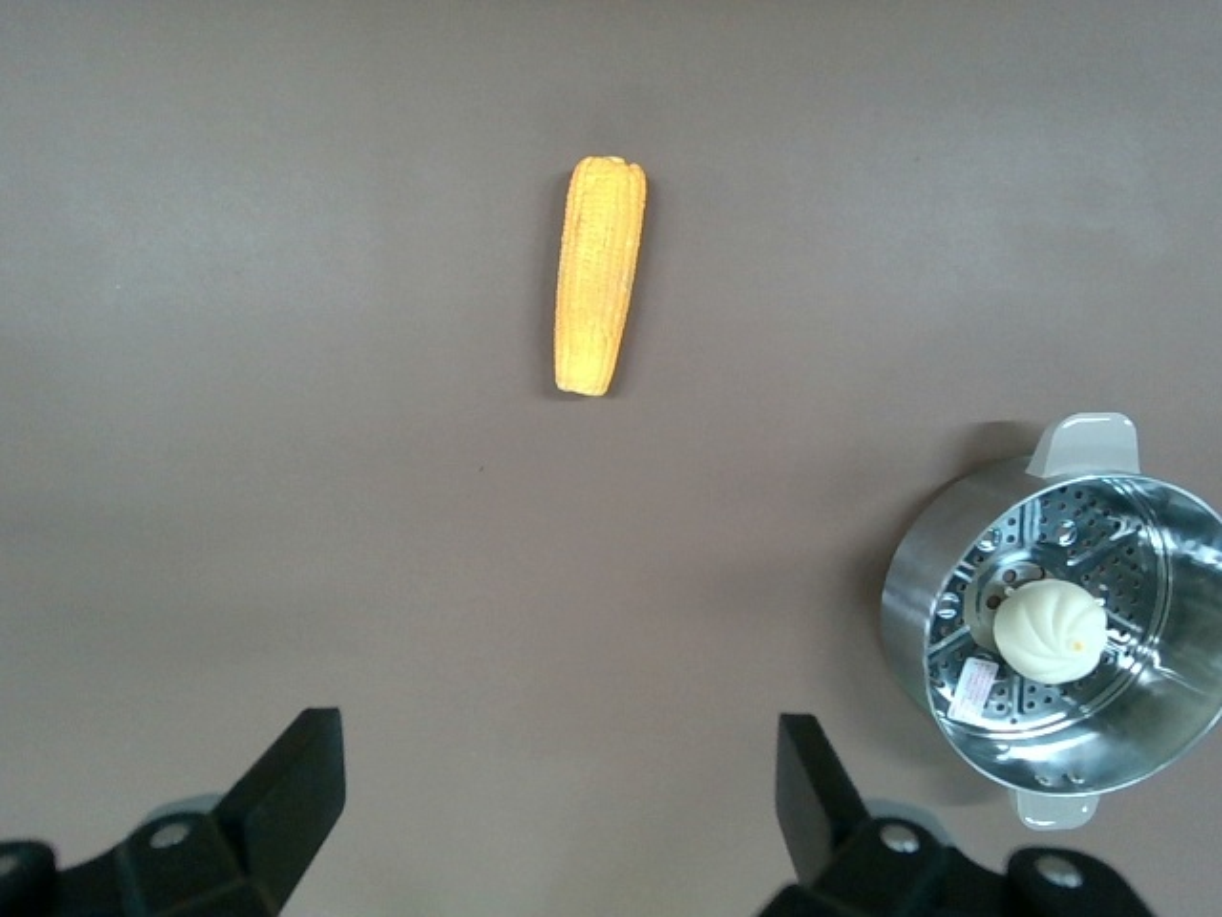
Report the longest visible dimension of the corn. Best guess, 15.2cm.
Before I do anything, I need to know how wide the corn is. Maybe 4.9cm.
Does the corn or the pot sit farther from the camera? The pot is further.
